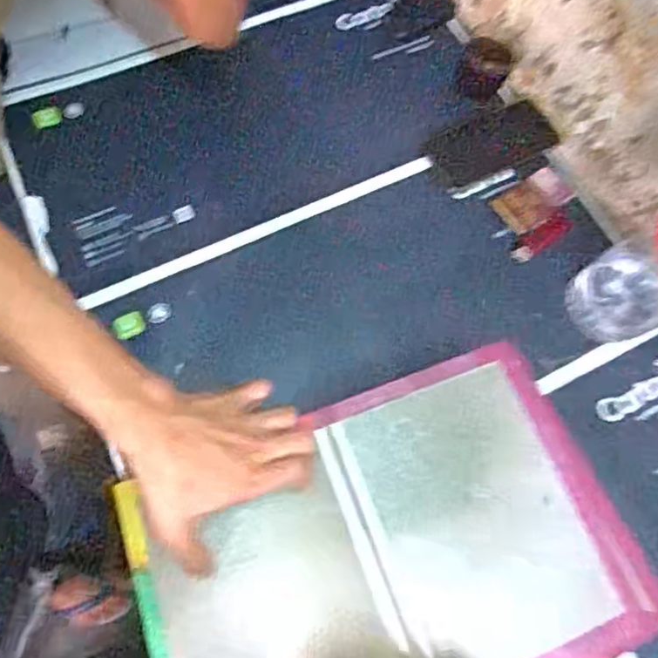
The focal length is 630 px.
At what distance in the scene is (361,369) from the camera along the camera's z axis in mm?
709

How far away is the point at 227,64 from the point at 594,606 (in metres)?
0.709

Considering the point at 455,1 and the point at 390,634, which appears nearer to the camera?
the point at 390,634

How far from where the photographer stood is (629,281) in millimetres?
752

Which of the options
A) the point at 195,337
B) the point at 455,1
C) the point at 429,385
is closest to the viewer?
the point at 429,385

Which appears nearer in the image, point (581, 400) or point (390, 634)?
point (390, 634)

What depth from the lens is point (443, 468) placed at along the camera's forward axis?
0.587 metres

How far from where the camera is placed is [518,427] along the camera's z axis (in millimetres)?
596

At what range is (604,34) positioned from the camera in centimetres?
70.2

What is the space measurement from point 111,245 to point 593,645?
1.904ft

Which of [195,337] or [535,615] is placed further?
[195,337]

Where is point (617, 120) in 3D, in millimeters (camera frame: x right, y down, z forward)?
(344, -252, 750)

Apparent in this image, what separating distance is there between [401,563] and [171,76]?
62.9 cm

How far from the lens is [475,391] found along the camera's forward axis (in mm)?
596

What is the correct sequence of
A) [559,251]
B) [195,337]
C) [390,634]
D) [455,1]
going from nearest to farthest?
[390,634], [195,337], [559,251], [455,1]

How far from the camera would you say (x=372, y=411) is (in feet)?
1.924

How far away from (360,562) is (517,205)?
45.4 cm

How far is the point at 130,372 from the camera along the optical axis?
0.431m

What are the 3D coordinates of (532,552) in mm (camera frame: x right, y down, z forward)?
(164, 176, 570)

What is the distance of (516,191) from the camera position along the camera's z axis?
2.554 ft

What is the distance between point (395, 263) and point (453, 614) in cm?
35.9

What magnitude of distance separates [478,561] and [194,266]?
1.301ft

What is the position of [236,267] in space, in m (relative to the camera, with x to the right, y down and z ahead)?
(-0.107, -0.072, 0.712)
